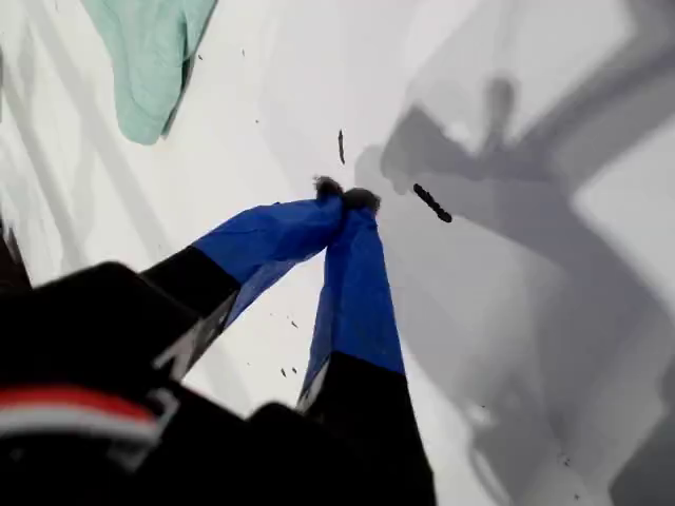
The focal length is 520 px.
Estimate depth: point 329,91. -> 16 cm
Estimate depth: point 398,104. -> 15 cm
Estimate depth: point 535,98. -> 12 cm
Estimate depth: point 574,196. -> 12 cm
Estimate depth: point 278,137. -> 19 cm
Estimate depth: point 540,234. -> 13 cm
